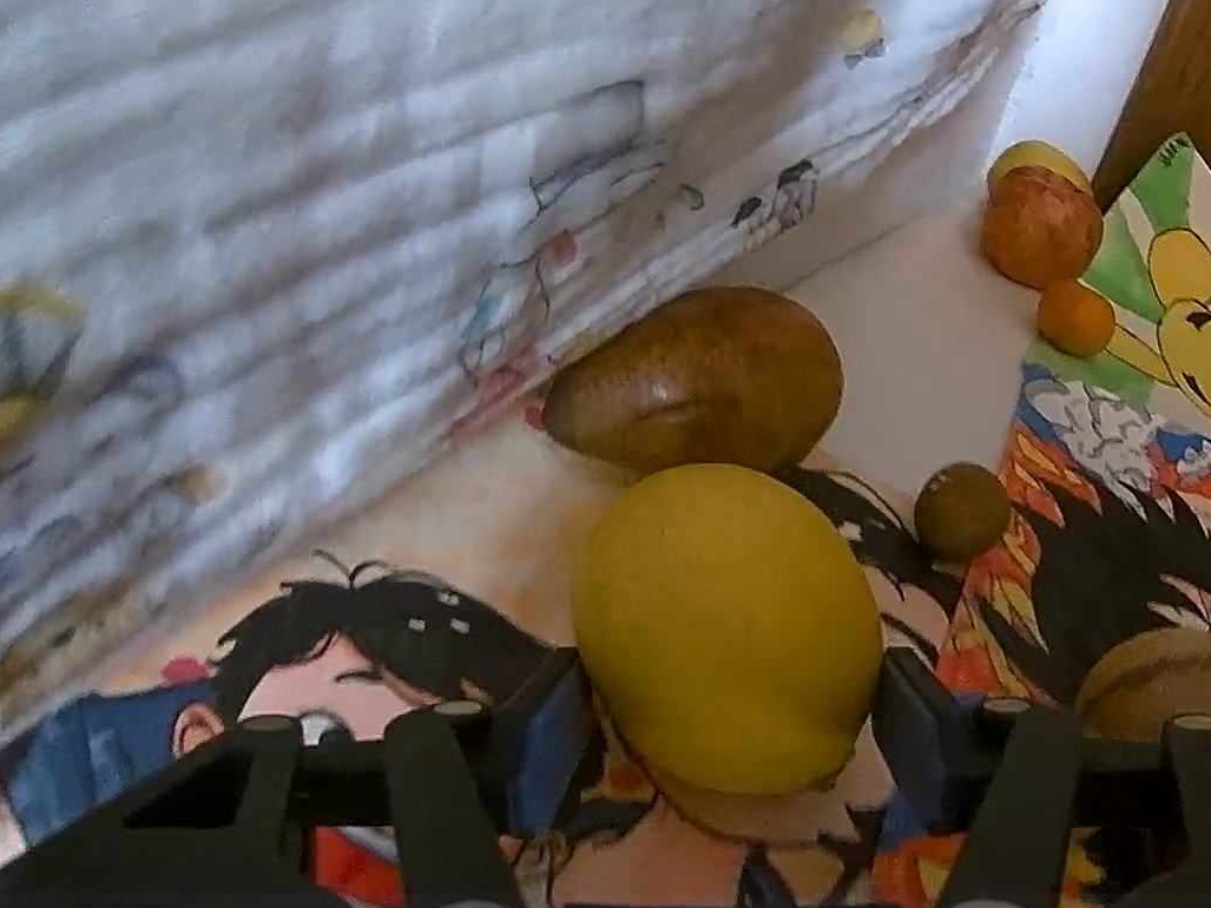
If someone named the wrong side of the brown oval fruit near (1166, 673) for the yellow lemon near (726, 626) from the camera's view, which side would the error say: right or left? -> right
A crop window starts centred on the image; to bring it closer to the brown oval fruit near (1166, 673), should it slide right or left? -> right
